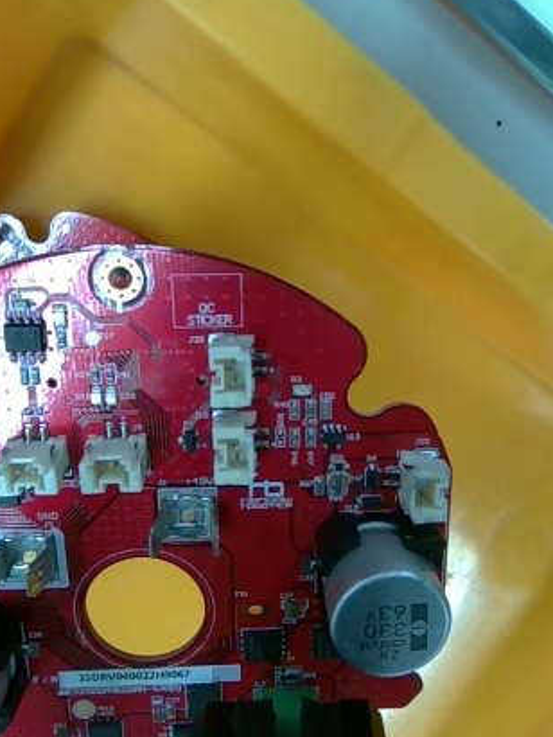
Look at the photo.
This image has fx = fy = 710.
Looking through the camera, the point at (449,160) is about 14 cm away.
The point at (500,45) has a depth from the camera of 18 cm.
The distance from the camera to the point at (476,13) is 18 cm.
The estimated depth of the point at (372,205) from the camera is 17 cm.
